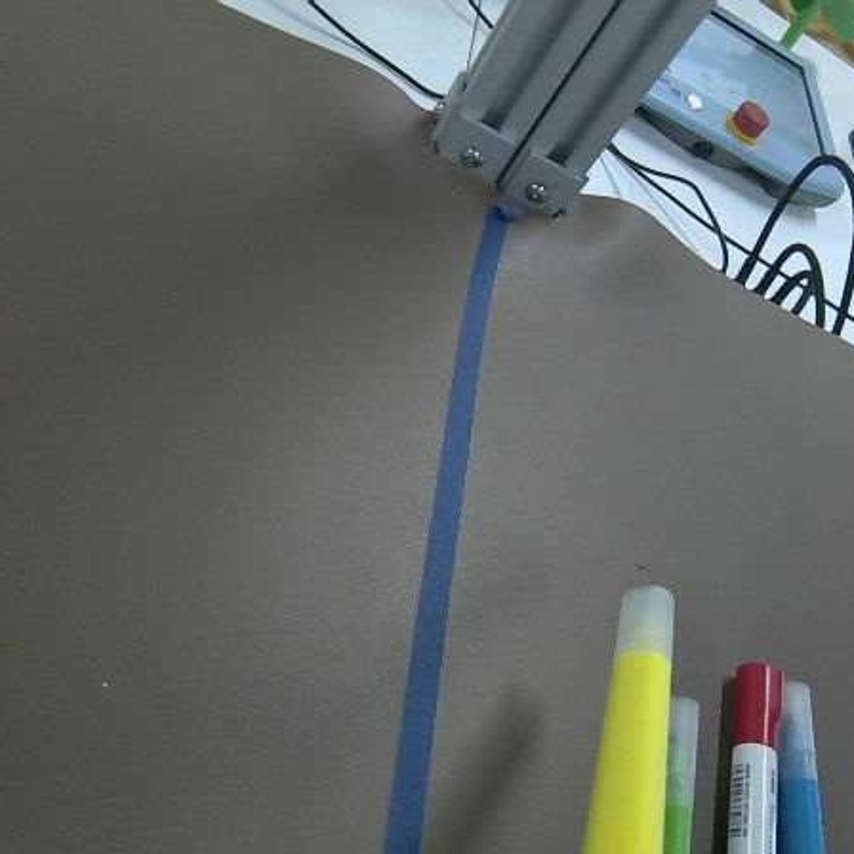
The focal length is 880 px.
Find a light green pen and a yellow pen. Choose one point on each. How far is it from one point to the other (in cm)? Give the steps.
Light green pen: at (685, 710), depth ≈ 29.0 cm
Yellow pen: at (622, 853), depth ≈ 16.9 cm
Difference across the image ≈ 3.2 cm
Depth difference = 29.0 − 16.9 = 12.1 cm
Straight-line distance = √(difference across the image² + depth difference²) = √(3.2² + 12.1²) = 12.5 cm
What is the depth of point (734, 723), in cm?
31.1
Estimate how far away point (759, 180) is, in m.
0.79
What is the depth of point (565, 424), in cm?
34.8
